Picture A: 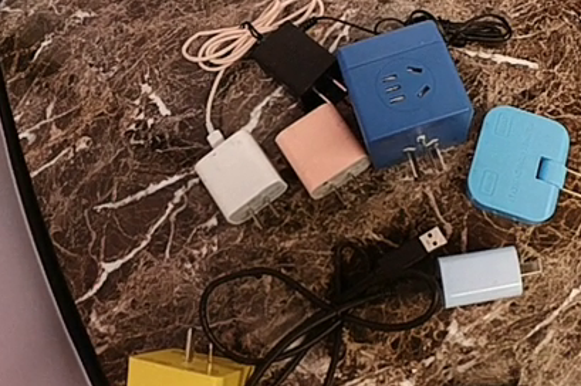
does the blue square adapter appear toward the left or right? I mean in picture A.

right

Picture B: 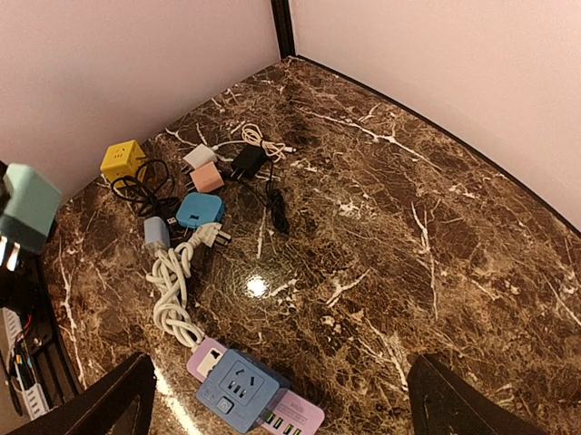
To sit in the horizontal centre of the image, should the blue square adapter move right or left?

right

